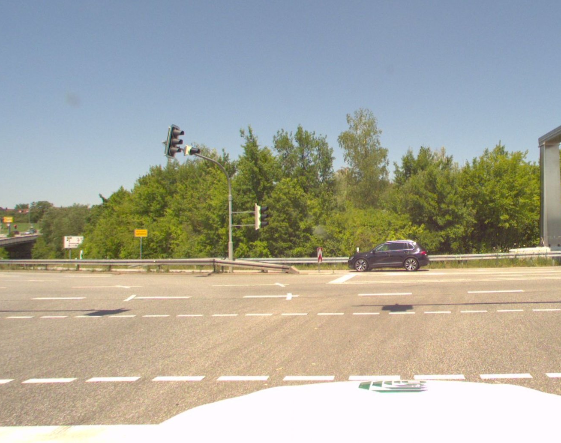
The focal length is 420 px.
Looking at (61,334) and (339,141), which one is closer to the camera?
(61,334)

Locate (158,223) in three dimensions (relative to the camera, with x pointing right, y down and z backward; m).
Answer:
(-10.97, 0.15, -44.02)

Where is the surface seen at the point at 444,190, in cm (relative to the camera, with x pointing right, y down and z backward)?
(1041, -202, -2495)

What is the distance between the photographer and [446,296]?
9.45 metres

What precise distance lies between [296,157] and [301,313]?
28.1 meters

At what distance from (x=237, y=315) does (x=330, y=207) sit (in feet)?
79.8

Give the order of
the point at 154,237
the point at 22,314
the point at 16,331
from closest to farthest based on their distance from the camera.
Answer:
the point at 16,331 → the point at 22,314 → the point at 154,237

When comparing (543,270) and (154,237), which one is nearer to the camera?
(543,270)

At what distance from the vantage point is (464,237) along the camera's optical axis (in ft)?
87.6

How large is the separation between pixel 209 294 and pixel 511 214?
72.1 ft

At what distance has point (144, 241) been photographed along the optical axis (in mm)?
42644

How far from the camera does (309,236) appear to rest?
29.9 meters

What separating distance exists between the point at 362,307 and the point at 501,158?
22.1 m

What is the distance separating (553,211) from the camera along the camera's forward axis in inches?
898

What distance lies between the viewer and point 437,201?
82.9ft

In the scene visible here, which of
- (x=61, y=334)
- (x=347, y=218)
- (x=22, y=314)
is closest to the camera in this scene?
(x=61, y=334)

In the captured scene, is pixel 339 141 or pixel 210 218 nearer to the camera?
pixel 210 218

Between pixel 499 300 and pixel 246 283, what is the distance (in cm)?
972

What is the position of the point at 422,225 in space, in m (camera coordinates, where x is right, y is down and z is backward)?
(9.12, 0.23, -25.39)

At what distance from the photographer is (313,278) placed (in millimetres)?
17615

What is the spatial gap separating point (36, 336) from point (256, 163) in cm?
2572

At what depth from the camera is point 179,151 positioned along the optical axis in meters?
19.5

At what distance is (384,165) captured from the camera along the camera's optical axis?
37.7 meters
